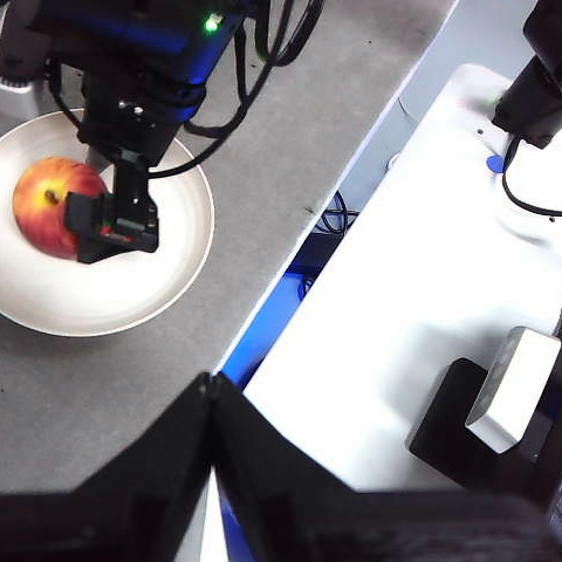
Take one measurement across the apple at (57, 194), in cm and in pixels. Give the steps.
True size: about 7.0 cm
Edges: (35, 246), (73, 161)
Size in pixels = sqrt((73 - 35)^2 + (246 - 161)^2) = 93 px
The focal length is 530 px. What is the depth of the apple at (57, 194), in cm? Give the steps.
Distance = focal length * true size / size in pixels = 530 * 7.0 / 93 = 39.9 cm
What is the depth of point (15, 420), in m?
0.382
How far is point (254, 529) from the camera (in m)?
0.076
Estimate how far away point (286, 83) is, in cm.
51.0
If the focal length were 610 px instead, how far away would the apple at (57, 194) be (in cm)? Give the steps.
Distance = focal length * true size / size in pixels = 610 * 7.0 / 93 = 45.9 cm
